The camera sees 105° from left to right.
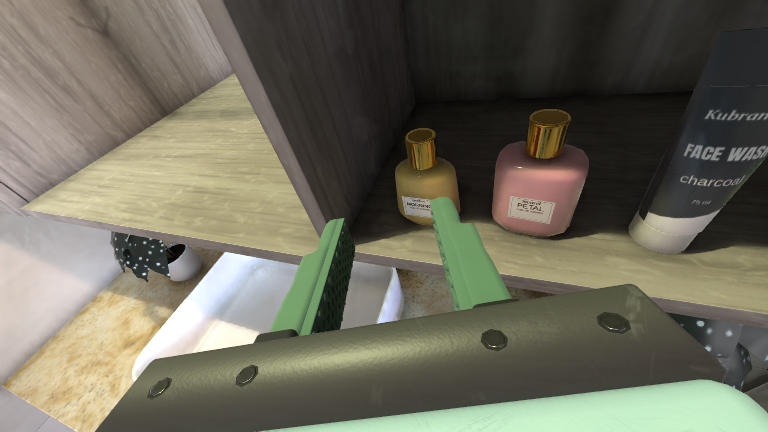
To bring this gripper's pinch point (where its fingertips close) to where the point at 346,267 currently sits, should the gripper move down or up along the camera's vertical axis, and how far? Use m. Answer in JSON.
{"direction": "down", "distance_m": 0.018}

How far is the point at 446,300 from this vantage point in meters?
0.73

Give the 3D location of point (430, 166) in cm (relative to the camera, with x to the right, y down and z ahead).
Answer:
(3.7, -3.9, 23.6)

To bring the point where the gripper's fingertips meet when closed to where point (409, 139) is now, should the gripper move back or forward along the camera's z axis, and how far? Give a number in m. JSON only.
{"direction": "forward", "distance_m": 0.076}

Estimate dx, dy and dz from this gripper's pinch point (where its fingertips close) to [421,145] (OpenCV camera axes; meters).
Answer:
(0.025, -0.058, 0.069)

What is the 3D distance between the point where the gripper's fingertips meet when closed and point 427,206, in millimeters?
105

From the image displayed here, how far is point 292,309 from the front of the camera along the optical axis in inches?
3.78

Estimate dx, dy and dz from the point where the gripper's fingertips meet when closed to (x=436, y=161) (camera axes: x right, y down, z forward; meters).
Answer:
(0.039, -0.049, 0.086)

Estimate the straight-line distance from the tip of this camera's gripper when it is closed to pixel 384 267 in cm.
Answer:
57.7

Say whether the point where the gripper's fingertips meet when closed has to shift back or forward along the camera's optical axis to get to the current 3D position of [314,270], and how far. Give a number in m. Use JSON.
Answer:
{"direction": "back", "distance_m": 0.040}

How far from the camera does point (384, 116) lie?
35.0 centimetres

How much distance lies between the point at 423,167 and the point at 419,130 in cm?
2.9

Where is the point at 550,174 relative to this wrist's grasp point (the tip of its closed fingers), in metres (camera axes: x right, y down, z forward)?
(0.108, -0.033, 0.046)

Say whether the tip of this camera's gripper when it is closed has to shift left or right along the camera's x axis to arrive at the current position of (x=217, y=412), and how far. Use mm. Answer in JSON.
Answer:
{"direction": "left", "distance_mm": 35}

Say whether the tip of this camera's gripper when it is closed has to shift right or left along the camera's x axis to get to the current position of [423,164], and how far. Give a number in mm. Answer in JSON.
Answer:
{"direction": "right", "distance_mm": 28}

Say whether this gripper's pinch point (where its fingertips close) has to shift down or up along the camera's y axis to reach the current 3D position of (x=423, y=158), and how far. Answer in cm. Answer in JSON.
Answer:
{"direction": "up", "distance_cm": 4.9}

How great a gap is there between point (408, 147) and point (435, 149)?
2.1 centimetres

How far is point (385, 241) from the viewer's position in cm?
27.2

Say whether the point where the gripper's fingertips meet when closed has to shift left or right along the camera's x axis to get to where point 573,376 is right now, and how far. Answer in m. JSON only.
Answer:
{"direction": "right", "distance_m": 0.026}

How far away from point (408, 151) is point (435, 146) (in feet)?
0.07
